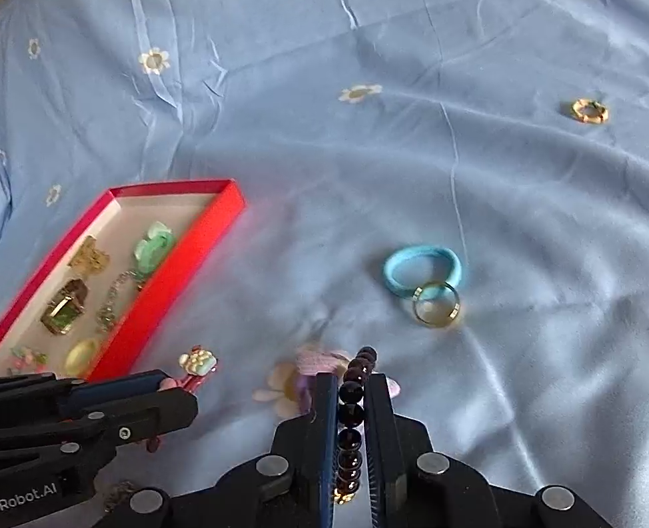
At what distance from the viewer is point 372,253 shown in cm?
24.0

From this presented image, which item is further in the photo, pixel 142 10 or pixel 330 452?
pixel 142 10

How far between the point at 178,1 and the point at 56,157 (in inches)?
14.62

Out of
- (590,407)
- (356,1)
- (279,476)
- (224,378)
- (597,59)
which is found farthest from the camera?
(356,1)

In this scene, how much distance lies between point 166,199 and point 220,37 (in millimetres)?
264

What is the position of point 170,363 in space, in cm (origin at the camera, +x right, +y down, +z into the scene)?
(-9.7, 6.1, 23.9)

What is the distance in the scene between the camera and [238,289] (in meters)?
0.27

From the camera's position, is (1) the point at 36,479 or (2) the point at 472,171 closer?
(1) the point at 36,479

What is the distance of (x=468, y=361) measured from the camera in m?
0.17

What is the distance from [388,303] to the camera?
0.693ft

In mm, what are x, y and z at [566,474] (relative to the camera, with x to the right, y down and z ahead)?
(86, 75, 114)

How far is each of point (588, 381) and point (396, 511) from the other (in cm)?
11.6

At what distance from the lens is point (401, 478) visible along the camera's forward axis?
2.81 inches

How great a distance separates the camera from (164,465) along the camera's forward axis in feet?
0.60

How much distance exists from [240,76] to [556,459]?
52.6 cm

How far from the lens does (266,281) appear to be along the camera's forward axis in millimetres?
260

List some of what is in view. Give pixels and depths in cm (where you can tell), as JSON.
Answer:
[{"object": "small gold ring", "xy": [588, 111]}, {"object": "blue flowered bedsheet", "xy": [570, 234], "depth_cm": 18.0}, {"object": "metal ring", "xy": [435, 312]}, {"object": "blue hair tie", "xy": [422, 272]}, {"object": "dark purple bead bracelet", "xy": [352, 428]}]

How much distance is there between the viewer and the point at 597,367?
0.14 metres
